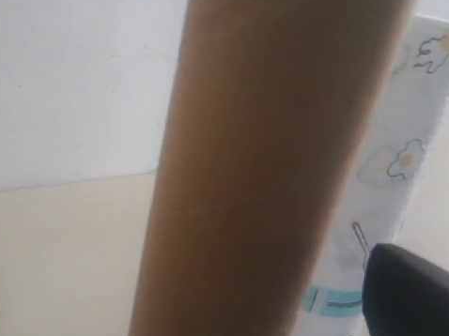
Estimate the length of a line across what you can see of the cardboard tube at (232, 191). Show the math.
Actual span ≈ 4.6 cm
Endpoints: (156, 177), (333, 210)
Span in pixels = sqrt((333 - 156)^2 + (210 - 177)^2) = 180 px
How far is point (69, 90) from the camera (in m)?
0.487
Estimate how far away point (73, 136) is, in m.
0.514
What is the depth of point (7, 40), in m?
0.433
